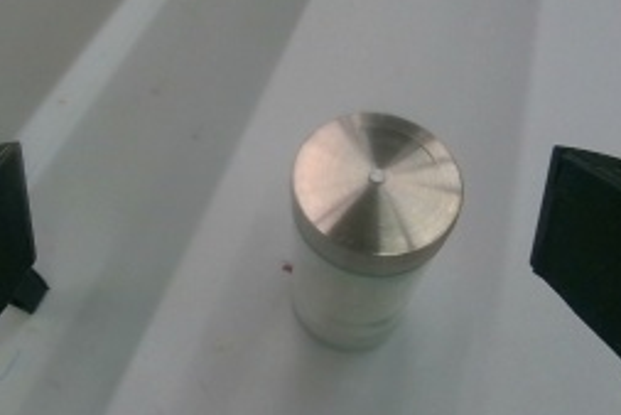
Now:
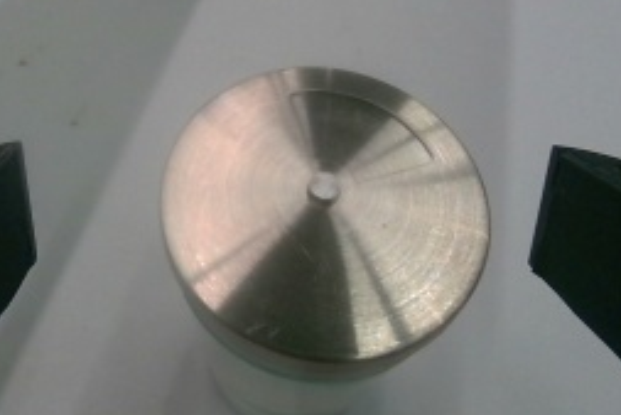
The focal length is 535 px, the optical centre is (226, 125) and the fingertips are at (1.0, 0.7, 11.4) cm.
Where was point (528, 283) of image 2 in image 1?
[530, 282]
